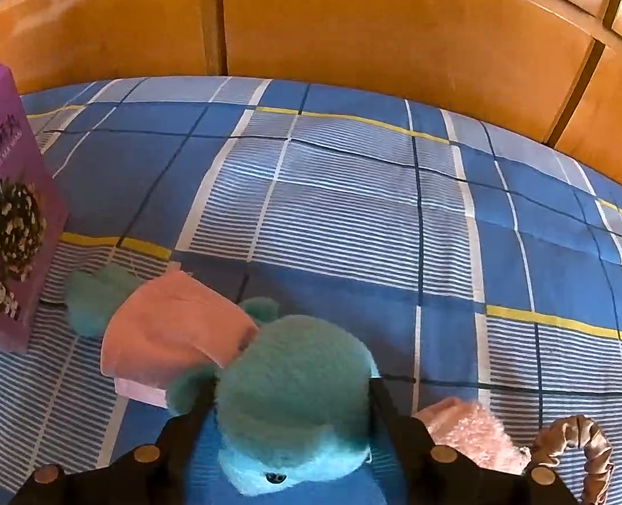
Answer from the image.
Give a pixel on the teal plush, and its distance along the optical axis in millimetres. (295,402), 97 mm
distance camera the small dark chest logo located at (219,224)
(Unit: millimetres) Small dark chest logo not found
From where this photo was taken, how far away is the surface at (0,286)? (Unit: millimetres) 125
